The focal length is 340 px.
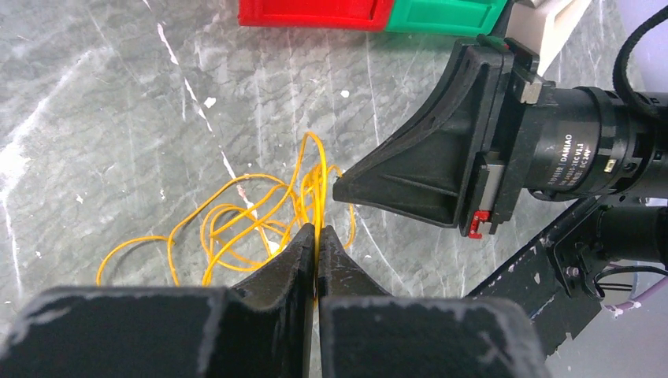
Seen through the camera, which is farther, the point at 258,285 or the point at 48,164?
the point at 48,164

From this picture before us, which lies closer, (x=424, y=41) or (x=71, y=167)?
(x=71, y=167)

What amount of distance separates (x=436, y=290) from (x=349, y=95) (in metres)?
0.196

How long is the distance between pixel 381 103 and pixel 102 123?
8.55 inches

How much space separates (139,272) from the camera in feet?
0.728

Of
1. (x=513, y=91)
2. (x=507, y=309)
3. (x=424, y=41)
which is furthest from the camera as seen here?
(x=424, y=41)

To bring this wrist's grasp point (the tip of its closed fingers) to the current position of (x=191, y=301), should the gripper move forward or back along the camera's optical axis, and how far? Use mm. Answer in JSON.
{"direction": "back", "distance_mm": 116}

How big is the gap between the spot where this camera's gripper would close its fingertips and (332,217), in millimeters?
132

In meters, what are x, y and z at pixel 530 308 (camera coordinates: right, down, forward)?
(0.213, 0.127, 0.364)

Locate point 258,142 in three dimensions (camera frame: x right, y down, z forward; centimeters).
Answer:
(-5.7, -3.8, 26.1)

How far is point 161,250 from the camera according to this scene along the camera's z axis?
22.8cm

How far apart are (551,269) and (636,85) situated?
0.333 m

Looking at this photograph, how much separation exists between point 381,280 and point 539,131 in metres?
0.183

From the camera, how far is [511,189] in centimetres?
17.4

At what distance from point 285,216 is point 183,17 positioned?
16.4 cm

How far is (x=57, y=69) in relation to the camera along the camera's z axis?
0.699ft

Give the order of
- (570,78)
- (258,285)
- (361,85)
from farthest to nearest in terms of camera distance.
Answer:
(570,78)
(361,85)
(258,285)

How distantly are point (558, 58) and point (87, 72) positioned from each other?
0.494 m

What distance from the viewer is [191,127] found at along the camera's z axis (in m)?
0.242

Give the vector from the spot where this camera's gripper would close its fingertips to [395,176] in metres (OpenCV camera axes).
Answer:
(0.044, -0.026, 0.057)

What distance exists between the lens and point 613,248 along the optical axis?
1.275 feet

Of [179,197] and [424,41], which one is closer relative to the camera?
[179,197]

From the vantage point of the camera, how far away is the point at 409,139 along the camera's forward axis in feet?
0.623

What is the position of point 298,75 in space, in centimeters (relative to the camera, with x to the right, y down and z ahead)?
(-2.9, -9.4, 27.9)

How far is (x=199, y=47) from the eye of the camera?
249mm

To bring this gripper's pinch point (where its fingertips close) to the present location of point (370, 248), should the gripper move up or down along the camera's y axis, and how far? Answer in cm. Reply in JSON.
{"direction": "down", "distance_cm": 3.2}

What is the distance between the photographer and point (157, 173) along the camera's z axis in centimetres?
23.1
